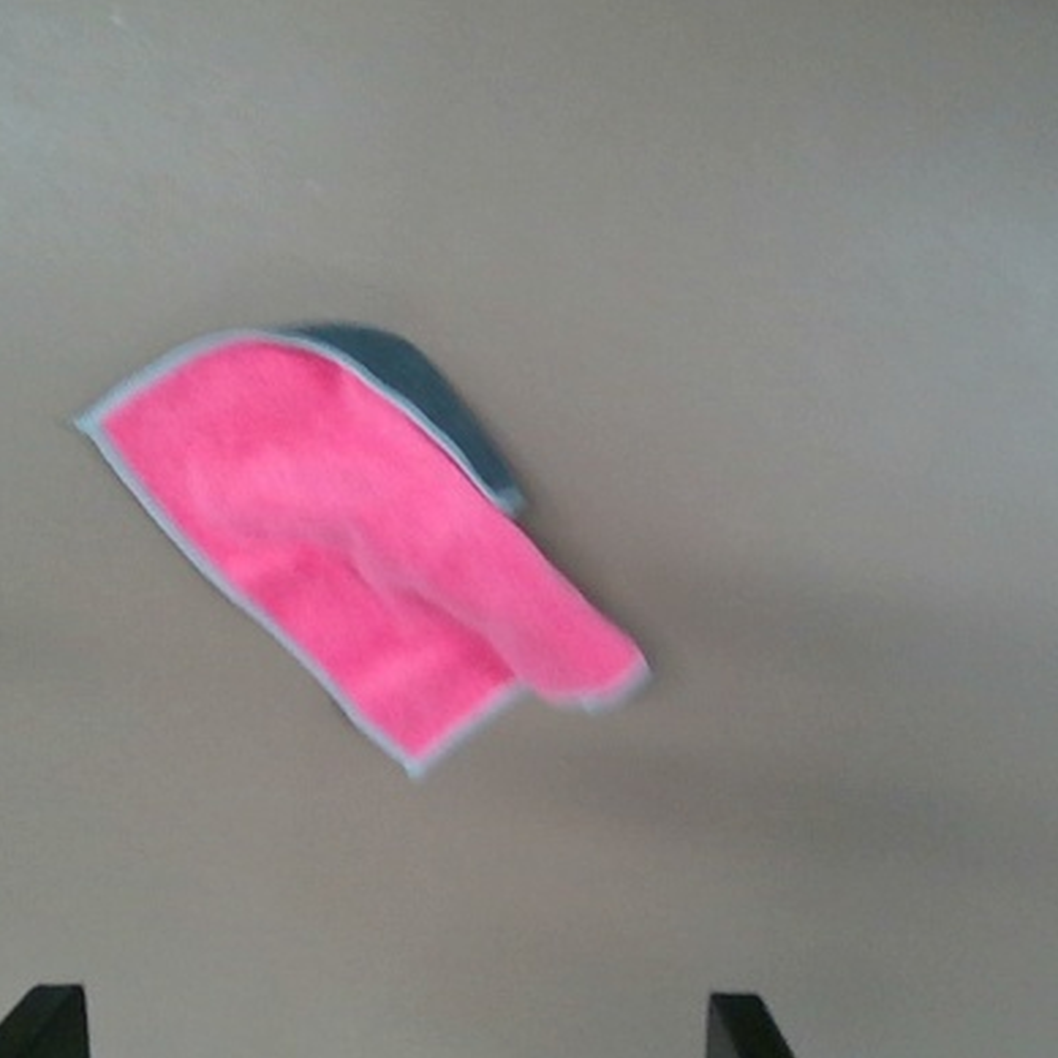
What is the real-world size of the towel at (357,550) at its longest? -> 22.2 centimeters.
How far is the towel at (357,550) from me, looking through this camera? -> 49.2 centimeters.
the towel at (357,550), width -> 14.0 centimeters.
